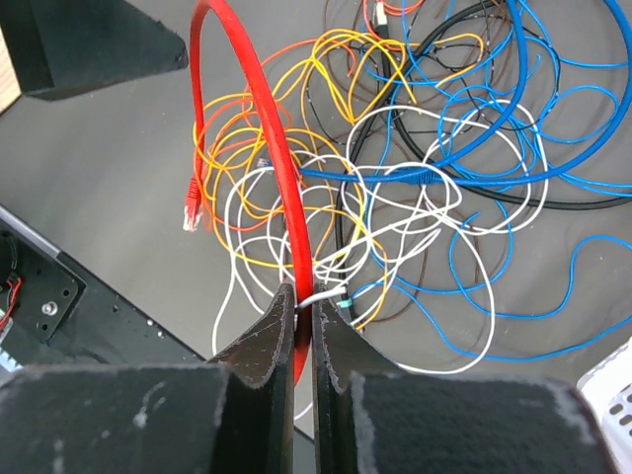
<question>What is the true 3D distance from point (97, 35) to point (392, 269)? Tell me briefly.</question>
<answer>Straight-line distance, point (97, 35) to point (392, 269): 26.1 cm.</answer>
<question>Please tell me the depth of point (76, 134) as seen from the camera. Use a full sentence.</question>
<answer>Point (76, 134) appears at a camera distance of 40.9 cm.</answer>
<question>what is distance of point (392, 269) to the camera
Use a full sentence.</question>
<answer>The camera is separated from point (392, 269) by 33.6 cm.</answer>
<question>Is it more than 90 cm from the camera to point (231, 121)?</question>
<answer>Nope</answer>
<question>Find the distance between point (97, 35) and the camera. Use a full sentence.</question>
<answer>Relative to the camera, point (97, 35) sits at a depth of 16.7 cm.</answer>
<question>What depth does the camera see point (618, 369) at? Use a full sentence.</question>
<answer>The z-distance from the camera to point (618, 369) is 21.1 cm.</answer>
